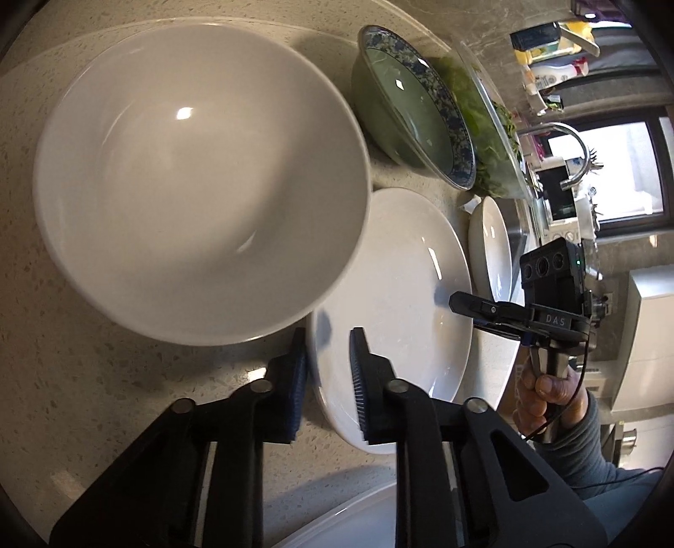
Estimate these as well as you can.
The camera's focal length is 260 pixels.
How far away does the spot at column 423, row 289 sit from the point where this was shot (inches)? The depth is 7.9 in.
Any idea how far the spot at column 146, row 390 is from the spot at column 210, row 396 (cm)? 3.3 cm or so.
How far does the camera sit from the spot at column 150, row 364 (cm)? Looks like 9.1 cm.
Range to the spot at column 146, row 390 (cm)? It's roughly 8.7 cm from the lens.
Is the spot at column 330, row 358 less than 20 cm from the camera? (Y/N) Y
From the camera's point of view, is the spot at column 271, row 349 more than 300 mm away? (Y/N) N
